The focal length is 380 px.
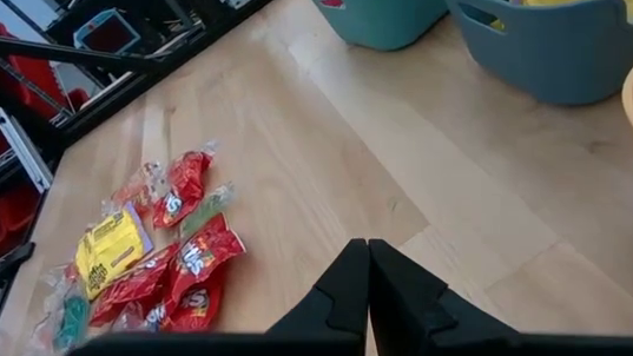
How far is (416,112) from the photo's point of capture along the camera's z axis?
29.9 cm

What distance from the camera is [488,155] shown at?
0.239 m

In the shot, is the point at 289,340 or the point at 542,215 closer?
the point at 289,340

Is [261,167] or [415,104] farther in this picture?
[261,167]

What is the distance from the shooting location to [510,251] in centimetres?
19.3

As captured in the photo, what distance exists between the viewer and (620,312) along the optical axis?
0.504 feet

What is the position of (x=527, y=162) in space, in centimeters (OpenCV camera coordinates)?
(12.6, -0.9, 22.1)

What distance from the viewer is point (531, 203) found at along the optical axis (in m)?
0.205

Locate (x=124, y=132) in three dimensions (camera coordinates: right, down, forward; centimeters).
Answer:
(-29.4, -6.9, 59.5)

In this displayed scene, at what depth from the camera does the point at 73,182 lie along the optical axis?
0.567 m

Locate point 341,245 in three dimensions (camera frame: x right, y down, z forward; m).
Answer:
(0.017, 0.045, 0.251)

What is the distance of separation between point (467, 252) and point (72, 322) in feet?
1.055

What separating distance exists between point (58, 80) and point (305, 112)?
178.9 centimetres

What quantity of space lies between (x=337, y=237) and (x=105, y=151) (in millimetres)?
469

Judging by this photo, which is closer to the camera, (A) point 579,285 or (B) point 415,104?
(A) point 579,285

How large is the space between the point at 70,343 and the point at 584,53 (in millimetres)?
406

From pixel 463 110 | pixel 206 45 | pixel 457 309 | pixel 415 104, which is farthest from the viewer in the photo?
pixel 206 45

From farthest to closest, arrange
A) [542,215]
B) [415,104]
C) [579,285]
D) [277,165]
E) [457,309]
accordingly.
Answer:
[277,165] > [415,104] > [542,215] > [579,285] > [457,309]

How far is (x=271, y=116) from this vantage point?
0.405 m

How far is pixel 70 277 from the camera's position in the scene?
37.9 centimetres

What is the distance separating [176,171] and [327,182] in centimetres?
19.1

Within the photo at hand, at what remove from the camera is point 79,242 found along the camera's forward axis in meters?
0.399

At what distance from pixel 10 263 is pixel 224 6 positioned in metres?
0.489
